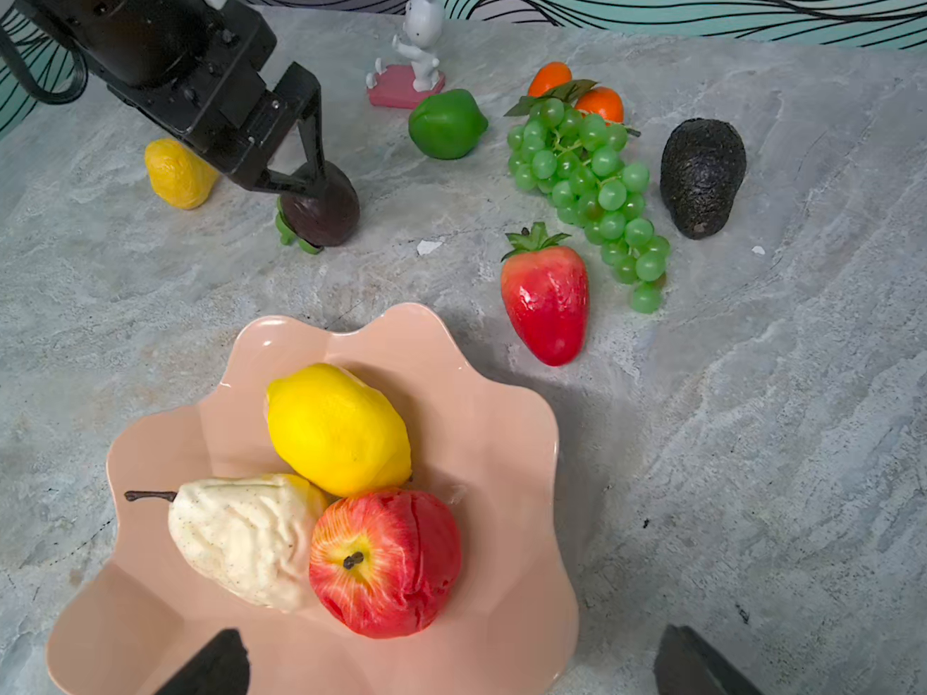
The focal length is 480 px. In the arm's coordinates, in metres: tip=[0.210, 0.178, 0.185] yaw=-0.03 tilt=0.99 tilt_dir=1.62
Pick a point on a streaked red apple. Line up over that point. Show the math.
Streaked red apple: pixel (383, 560)
Spot straight below the gripper: (486, 664)
Error right in the image ≈ -0.041 m
Error up in the image ≈ 0.037 m
Image right, in the arm's axes = (cos(yaw), sin(yaw)) = (cos(-0.03), sin(-0.03)) = (1.000, -0.030)
Image up, in the arm's axes = (-sin(yaw), cos(yaw)) = (0.030, 1.000)
Move = error right * image right + error up * image up = -0.041 * (1.000, -0.030) + 0.037 * (0.030, 1.000) = (-0.040, 0.038) m
Target = tip + move = (0.210, 0.178) + (-0.040, 0.038) = (0.170, 0.216) m
Distance to move = sqrt((-0.040)^2 + 0.038^2) = 0.055 m
Lined up already (within 0.02 m)? 0.055 >= 0.02, so no
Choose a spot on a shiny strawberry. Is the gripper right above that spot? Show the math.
Shiny strawberry: pixel (545, 302)
Spot straight below the gripper: (486, 664)
Error right in the image ≈ 0.046 m
Error up in the image ≈ 0.186 m
Image right, in the arm's axes = (cos(yaw), sin(yaw)) = (cos(-0.03), sin(-0.03)) = (1.000, -0.030)
Image up, in the arm's axes = (-sin(yaw), cos(yaw)) = (0.030, 1.000)
Move = error right * image right + error up * image up = 0.046 * (1.000, -0.030) + 0.186 * (0.030, 1.000) = (0.052, 0.185) m
Target = tip + move = (0.210, 0.178) + (0.052, 0.185) = (0.262, 0.363) m
Distance to move = sqrt(0.052^2 + 0.185^2) = 0.192 m
Lined up (within 0.02 m)? 0.192 >= 0.02, so no
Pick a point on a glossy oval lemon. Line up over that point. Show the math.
Glossy oval lemon: pixel (338, 430)
Spot straight below the gripper: (486, 664)
Error right in the image ≈ -0.069 m
Error up in the image ≈ 0.098 m
Image right, in the arm's axes = (cos(yaw), sin(yaw)) = (cos(-0.03), sin(-0.03)) = (1.000, -0.030)
Image up, in the arm's axes = (-sin(yaw), cos(yaw)) = (0.030, 1.000)
Move = error right * image right + error up * image up = -0.069 * (1.000, -0.030) + 0.098 * (0.030, 1.000) = (-0.066, 0.100) m
Target = tip + move = (0.210, 0.178) + (-0.066, 0.100) = (0.144, 0.278) m
Distance to move = sqrt((-0.066)^2 + 0.100^2) = 0.120 m
Lined up already (within 0.02 m)? 0.120 >= 0.02, so no
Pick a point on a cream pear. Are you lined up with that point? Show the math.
Cream pear: pixel (246, 537)
Spot straight below the gripper: (486, 664)
Error right in the image ≈ -0.109 m
Error up in the image ≈ 0.049 m
Image right, in the arm's axes = (cos(yaw), sin(yaw)) = (cos(-0.03), sin(-0.03)) = (1.000, -0.030)
Image up, in the arm's axes = (-sin(yaw), cos(yaw)) = (0.030, 1.000)
Move = error right * image right + error up * image up = -0.109 * (1.000, -0.030) + 0.049 * (0.030, 1.000) = (-0.108, 0.052) m
Target = tip + move = (0.210, 0.178) + (-0.108, 0.052) = (0.102, 0.230) m
Distance to move = sqrt((-0.108)^2 + 0.052^2) = 0.120 m
Lined up (within 0.02 m)? 0.120 >= 0.02, so no
